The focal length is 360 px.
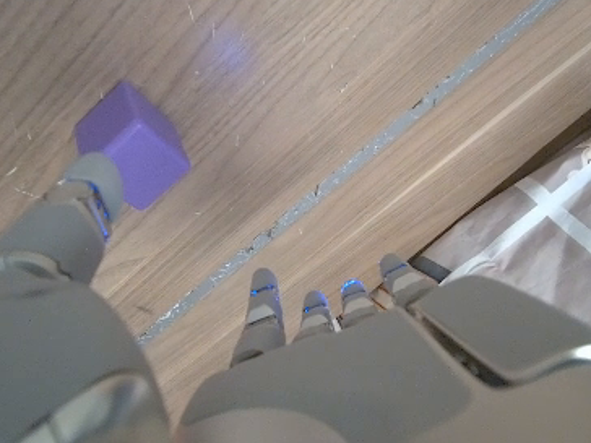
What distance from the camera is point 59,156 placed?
0.703 feet

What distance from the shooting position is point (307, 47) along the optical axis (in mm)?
241

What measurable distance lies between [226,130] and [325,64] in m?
0.08

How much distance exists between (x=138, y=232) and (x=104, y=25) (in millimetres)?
135

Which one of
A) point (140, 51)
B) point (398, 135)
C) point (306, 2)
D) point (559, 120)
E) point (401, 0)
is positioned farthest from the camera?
point (559, 120)

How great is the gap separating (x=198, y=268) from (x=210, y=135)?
12.9 cm

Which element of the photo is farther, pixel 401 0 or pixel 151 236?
pixel 151 236

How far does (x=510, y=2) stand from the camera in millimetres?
295

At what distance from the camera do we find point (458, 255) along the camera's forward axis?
48.6 centimetres

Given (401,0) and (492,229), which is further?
(492,229)

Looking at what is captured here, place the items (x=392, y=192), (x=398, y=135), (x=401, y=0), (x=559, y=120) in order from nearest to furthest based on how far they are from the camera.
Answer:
(x=401, y=0)
(x=398, y=135)
(x=392, y=192)
(x=559, y=120)

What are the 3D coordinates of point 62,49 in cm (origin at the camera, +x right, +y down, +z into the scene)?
(-11.4, -7.7, 18.3)

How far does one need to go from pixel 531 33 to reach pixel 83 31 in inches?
13.58

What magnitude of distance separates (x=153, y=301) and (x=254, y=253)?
0.337 ft

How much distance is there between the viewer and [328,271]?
44.6 cm

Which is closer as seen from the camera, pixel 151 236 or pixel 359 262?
pixel 151 236

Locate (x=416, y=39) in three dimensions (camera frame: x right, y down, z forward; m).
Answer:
(0.088, -0.121, 0.277)

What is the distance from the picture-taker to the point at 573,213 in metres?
0.44

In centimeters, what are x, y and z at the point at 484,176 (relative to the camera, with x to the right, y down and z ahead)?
(23.6, -5.1, 46.2)

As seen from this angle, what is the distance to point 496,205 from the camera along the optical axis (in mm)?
484

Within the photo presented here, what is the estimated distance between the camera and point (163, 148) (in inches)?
7.57

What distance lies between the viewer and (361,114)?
301 mm

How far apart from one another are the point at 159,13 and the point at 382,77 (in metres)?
0.16
